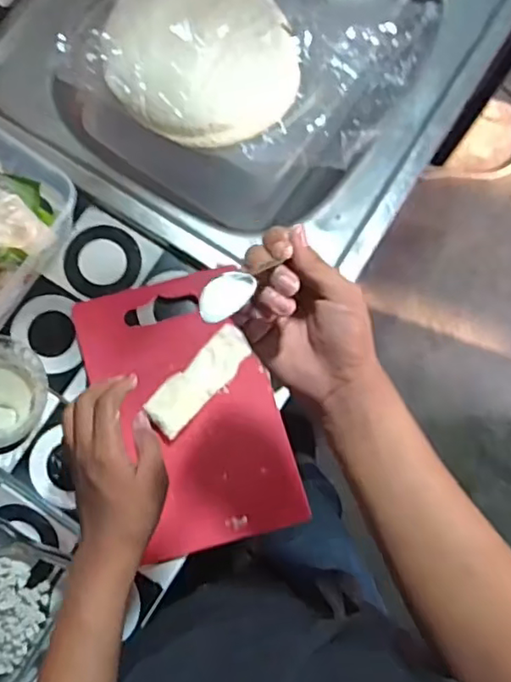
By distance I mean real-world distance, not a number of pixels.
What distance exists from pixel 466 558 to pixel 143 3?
2.052 ft

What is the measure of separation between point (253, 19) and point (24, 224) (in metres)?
0.341

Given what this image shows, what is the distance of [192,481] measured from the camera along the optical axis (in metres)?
0.609

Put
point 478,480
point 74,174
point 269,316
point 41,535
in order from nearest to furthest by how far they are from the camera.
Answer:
point 269,316 → point 41,535 → point 74,174 → point 478,480

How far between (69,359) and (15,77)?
0.347 meters

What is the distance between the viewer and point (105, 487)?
17.52 inches

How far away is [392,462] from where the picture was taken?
0.427 m

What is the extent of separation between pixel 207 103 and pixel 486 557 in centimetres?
49.2

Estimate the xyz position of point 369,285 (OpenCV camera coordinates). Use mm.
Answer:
(279, -140, 1594)

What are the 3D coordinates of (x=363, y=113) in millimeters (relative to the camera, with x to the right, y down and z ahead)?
(95, -210, 580)

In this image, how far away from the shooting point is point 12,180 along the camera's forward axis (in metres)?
0.608

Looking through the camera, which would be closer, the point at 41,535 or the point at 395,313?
the point at 41,535

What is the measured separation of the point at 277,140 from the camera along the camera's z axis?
67.0 centimetres

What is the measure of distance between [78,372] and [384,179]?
407mm

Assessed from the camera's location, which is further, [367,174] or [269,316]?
[367,174]

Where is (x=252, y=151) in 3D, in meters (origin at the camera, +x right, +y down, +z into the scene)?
(-0.007, -0.206, 0.665)

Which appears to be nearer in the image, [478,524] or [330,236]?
[478,524]

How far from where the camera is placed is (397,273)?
160.0 cm

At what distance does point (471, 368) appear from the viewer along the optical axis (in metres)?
1.569

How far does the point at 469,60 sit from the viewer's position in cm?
74.0

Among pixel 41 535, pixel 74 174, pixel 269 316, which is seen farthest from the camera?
pixel 74 174

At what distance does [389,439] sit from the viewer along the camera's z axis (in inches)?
16.90

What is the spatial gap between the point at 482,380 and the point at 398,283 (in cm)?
31.4
